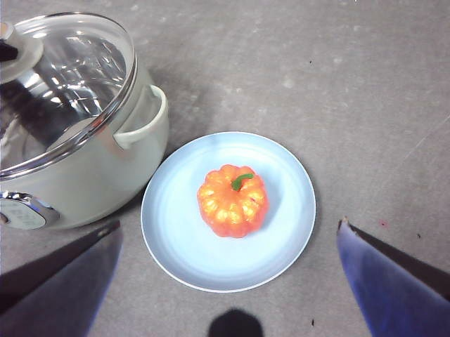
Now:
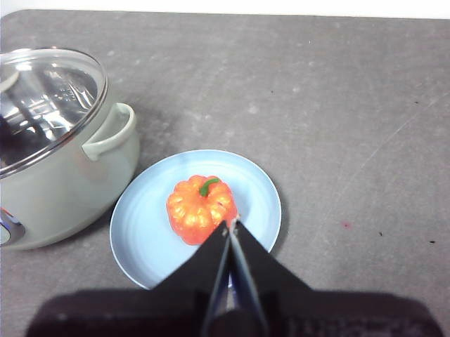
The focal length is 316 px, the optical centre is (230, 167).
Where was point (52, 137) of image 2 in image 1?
[78, 108]
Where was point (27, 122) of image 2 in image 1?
[52, 92]
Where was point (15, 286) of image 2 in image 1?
hidden
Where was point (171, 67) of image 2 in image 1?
[199, 27]
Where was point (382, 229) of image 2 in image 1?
[421, 230]
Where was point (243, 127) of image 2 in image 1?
[277, 104]
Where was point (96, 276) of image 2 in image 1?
[128, 258]
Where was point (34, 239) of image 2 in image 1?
[68, 223]
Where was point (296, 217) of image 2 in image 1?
[330, 211]
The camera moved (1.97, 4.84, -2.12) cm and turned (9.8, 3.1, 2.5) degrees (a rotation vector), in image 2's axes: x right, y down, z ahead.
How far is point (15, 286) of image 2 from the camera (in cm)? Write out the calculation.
Match in image 1: hidden, so can't triangulate
Depth ≈ 35.7 cm
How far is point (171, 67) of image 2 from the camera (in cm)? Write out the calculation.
Match in image 1: (199, 27)
Lens distortion: small
With the camera's turn undone = (199, 27) rotated by (-9.8, -3.1, -2.5) degrees = (179, 89)
Parallax in y = 89 - 67 = 22 px
Pixels from centre = 89 - 167 = -78 px
Depth = (focal length · move down - pixels from centre · move ahead) / parallax = (316 · 4.84 - (-78) · (-2.12)) / 22 = (1529.44 - 165.36) / 22 = 1364.08 / 22 = 62.0 cm
